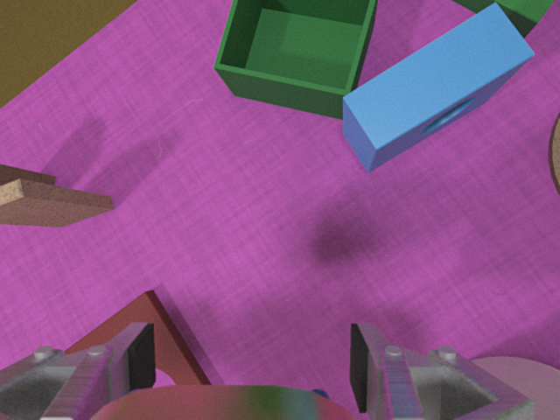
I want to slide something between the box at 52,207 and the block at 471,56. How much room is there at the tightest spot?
14.1 centimetres
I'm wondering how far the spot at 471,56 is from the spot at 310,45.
9.2 centimetres
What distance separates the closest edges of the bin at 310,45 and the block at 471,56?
0.4 centimetres
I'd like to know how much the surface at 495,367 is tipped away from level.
86 degrees
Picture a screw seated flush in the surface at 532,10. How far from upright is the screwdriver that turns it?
0 degrees
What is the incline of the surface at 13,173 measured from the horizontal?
90 degrees
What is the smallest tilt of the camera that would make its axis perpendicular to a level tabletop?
11 degrees
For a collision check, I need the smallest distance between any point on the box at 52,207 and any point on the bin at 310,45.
9.5 centimetres
